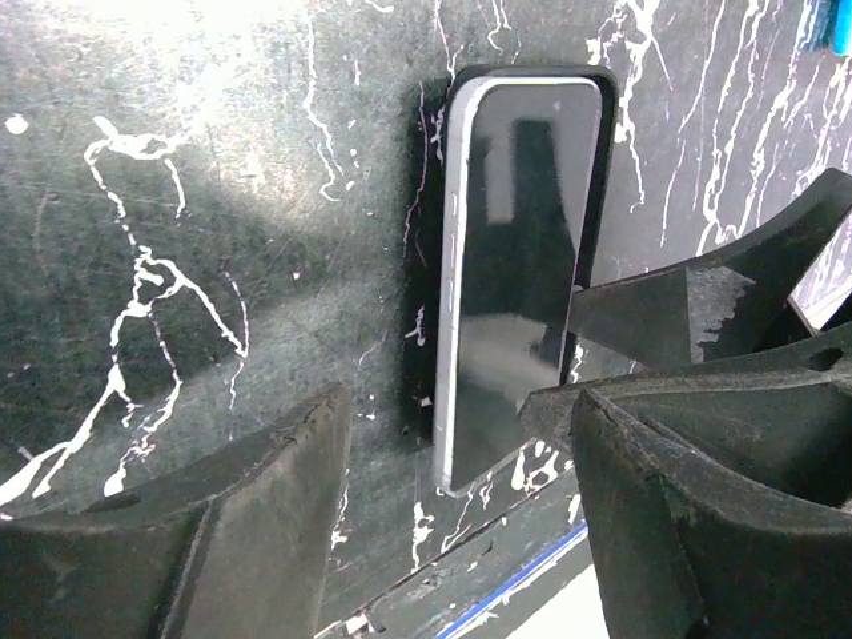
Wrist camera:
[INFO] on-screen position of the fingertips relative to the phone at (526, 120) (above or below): Below
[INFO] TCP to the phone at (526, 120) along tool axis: 79 mm
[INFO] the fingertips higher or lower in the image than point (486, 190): Lower
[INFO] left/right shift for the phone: Right 20 mm
